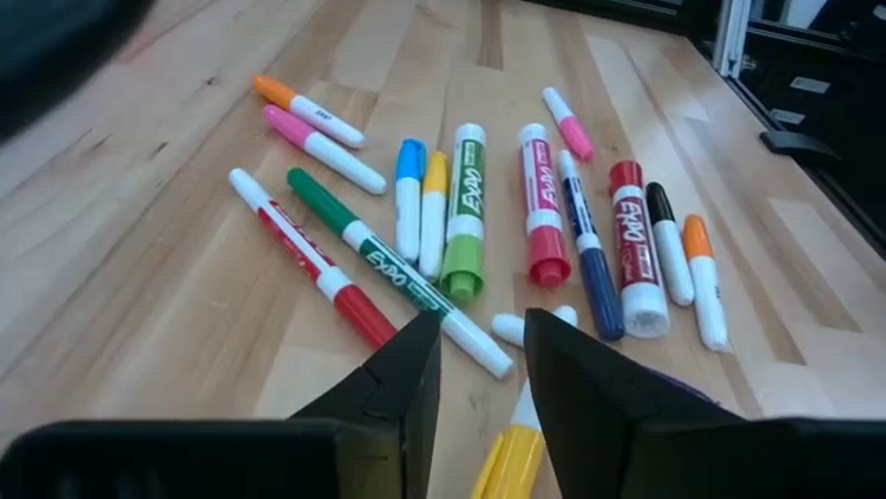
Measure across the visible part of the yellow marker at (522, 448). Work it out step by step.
Real span ≈ 1.5 cm
Opposite edges: (495, 436), (541, 456)
Span in the image = √((541 − 495)² + (456 − 436)²) = 50 px
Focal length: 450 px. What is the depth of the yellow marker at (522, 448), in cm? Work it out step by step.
Depth = focal length × real span / span in the image = 450 × 1.5 / 50 = 13.5 cm
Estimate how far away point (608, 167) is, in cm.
28.6
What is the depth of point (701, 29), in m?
0.519
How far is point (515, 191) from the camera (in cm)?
24.9
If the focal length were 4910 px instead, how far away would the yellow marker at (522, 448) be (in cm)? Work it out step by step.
Depth = focal length × real span / span in the image = 4910 × 1.5 / 50 = 147.3 cm
